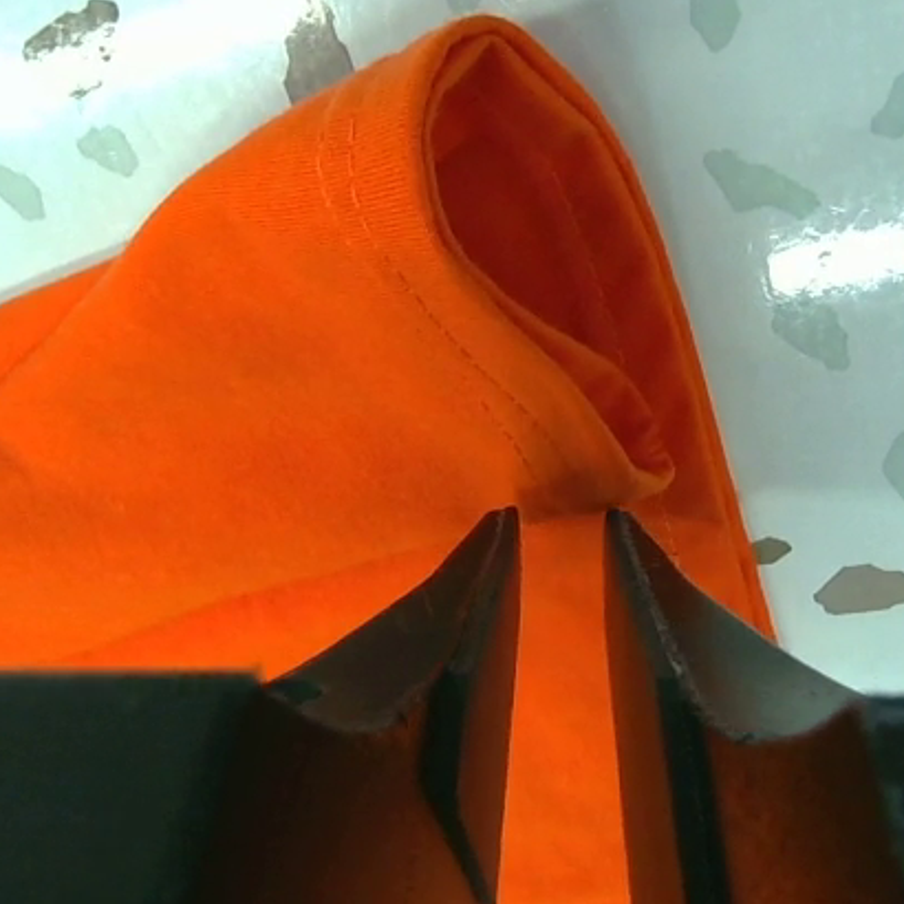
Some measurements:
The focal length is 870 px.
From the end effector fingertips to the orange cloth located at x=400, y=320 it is 5 centimetres.
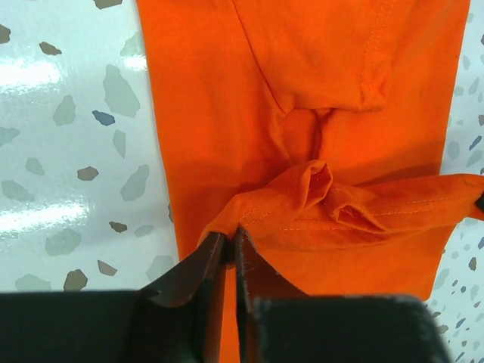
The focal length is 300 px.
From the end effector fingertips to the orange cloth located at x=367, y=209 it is 8 centimetres.
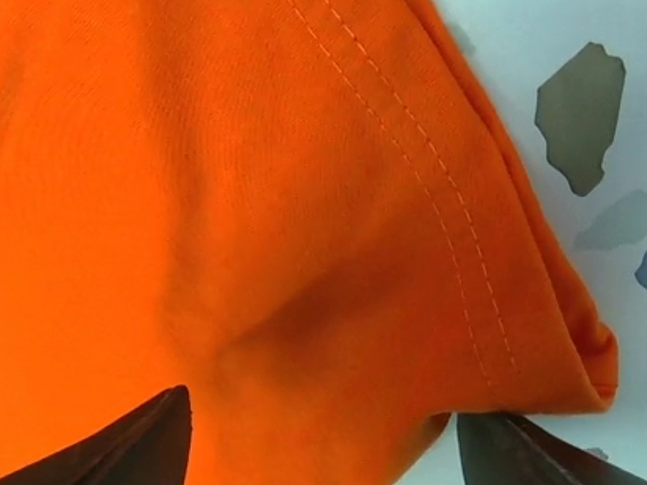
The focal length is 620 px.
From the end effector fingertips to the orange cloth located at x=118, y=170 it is 7 centimetres.
